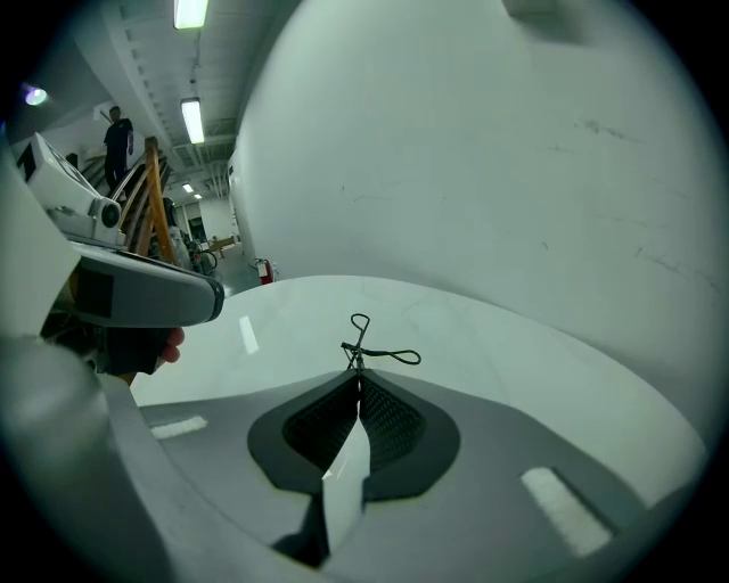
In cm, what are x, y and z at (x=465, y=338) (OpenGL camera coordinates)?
(14.5, -7.1, -21.0)

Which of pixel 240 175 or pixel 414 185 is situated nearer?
pixel 414 185

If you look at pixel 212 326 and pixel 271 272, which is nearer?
pixel 212 326

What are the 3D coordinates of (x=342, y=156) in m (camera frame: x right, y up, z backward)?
(-0.051, 0.382, -0.430)

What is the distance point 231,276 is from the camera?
2.603m

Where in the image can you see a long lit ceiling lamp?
(191, 117)

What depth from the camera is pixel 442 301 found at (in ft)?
0.974

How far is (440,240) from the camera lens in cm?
31.4

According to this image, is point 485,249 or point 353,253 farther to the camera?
point 353,253

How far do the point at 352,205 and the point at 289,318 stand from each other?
364 mm

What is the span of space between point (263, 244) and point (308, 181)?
1.276 meters

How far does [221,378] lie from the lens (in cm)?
16.3

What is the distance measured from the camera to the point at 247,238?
2.384 meters

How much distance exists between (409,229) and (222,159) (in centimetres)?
456.9

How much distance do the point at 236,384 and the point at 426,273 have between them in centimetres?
38.2

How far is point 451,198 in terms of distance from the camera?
268 millimetres

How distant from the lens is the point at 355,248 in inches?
20.66

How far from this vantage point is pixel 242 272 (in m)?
2.722
